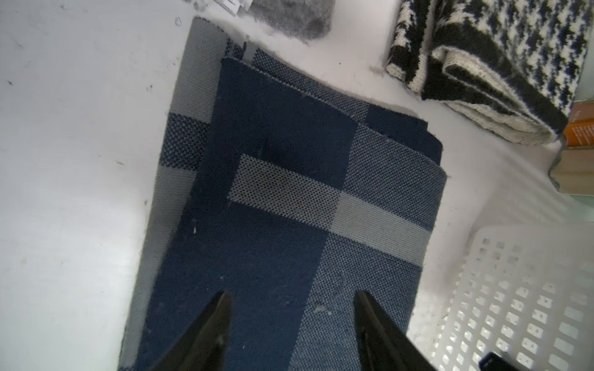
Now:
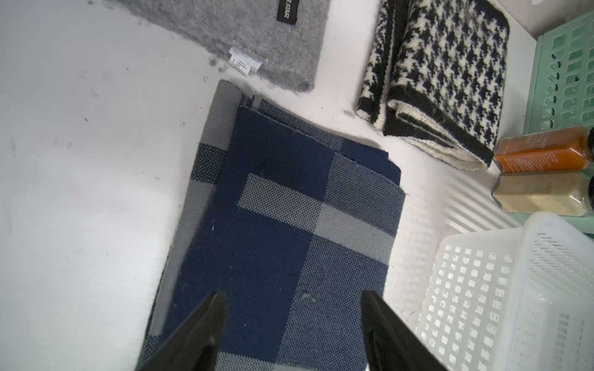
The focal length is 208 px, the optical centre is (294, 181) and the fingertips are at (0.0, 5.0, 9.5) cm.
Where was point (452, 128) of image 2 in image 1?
[521, 85]
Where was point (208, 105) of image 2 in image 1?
[178, 57]
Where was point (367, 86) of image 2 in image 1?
[402, 30]
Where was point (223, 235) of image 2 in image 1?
[210, 238]
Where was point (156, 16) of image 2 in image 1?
out of view
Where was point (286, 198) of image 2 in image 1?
[293, 186]
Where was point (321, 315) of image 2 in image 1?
[338, 329]
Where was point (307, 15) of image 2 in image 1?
out of view
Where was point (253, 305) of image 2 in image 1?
[253, 323]
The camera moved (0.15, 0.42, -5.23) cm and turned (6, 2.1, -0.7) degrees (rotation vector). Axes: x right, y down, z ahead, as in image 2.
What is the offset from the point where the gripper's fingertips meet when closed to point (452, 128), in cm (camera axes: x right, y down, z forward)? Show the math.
In image 1: (521, 85)
Lens distortion: small
Without the rotation = (521, 85) rotated by (-6, -2.1, 0.7) degrees = (498, 116)
Parallax in x = 498 − 452 = 46 px
Pixels from centre = 498 − 294 = 204 px
Depth = (focal length × move right − pixels from centre × move ahead) ÷ parallax = (208 × 0.15 − 204 × (-5.23)) ÷ 46 = (31.2 − (-1066.92)) ÷ 46 = 1098.12 ÷ 46 = 23.9 cm
Right of the camera ≈ 18.3 cm
Down from the camera ≈ -5.7 cm
Offset = (right, down, depth) − fingertips = (18.3, -5.7, 23.9) − (0.0, 5.0, 9.5) = (18.3, -10.7, 14.4) cm
Would closing now pinch that exact spot? no
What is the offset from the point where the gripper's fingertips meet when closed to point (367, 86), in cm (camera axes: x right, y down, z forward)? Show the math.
In image 1: (402, 30)
Lens distortion: small
Without the rotation = (402, 30) rotated by (-6, -2.1, 0.7) degrees = (387, 64)
Parallax in y = 64 − 86 = -22 px
Pixels from centre = 64 − 181 = -117 px
Depth = (focal length × move down − pixels from centre × move ahead) ÷ parallax = (208 × 0.42 − (-117) × (-5.23)) ÷ (-22) = (87.36 − 611.91) ÷ (-22) = -524.55 ÷ (-22) = 23.8 cm
Right of the camera ≈ 8.4 cm
Down from the camera ≈ -10.2 cm
Offset = (right, down, depth) − fingertips = (8.4, -10.2, 23.8) − (0.0, 5.0, 9.5) = (8.4, -15.2, 14.3) cm
Would closing now pinch that exact spot? no
